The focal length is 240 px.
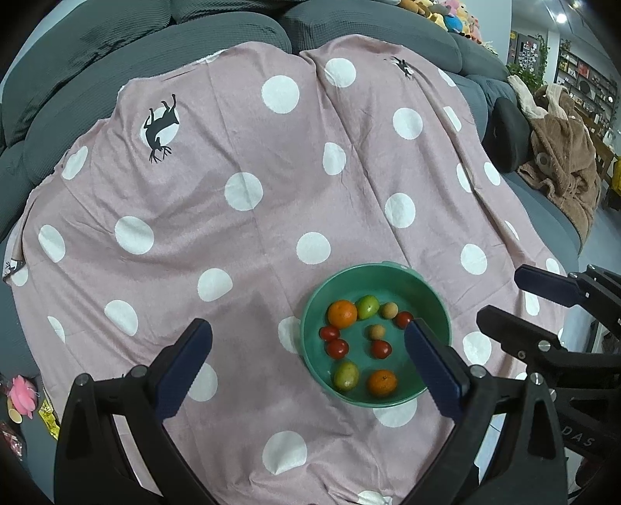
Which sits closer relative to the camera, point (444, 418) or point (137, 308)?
point (444, 418)

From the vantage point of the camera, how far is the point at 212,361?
347 mm

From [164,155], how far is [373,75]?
0.422 metres

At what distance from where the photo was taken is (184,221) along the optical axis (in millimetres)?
344

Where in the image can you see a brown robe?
[563, 171]

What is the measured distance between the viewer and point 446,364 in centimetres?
7.1

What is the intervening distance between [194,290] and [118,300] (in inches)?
5.98

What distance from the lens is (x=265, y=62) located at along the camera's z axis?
11.71 inches

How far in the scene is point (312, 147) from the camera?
1.345 feet

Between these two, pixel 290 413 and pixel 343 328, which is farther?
pixel 343 328

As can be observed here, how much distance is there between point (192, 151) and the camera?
30.3 cm

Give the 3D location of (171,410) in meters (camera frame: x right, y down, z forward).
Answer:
(-0.051, 0.057, 0.062)

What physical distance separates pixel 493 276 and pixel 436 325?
8.81 inches

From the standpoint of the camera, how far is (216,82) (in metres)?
0.284

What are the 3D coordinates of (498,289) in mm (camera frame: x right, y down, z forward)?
(383, 73, 370)

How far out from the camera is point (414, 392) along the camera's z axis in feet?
0.765

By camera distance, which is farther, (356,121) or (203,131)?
(356,121)

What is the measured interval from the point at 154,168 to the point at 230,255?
20.9 centimetres
